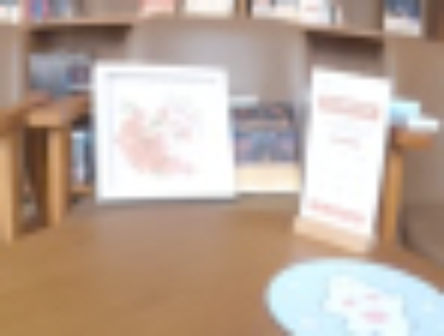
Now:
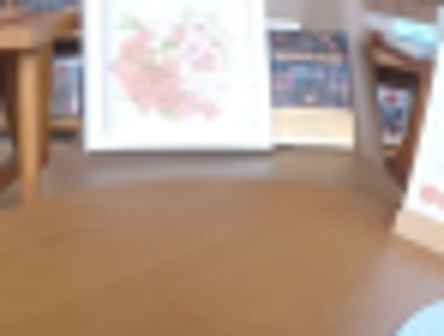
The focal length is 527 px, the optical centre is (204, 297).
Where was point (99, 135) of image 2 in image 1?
[107, 189]
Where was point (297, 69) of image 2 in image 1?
[255, 134]
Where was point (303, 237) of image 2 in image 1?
[233, 235]
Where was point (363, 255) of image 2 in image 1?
[269, 242]
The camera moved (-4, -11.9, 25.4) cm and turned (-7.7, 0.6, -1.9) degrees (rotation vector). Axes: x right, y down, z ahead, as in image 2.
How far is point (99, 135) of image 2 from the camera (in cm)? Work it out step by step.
In image 1: (107, 189)
Lens distortion: too large to triangulate
Estimated depth ≈ 71.4 cm
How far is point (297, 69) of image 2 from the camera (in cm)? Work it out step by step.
In image 1: (255, 134)
Lens distortion: too large to triangulate
Estimated depth ≈ 80.3 cm
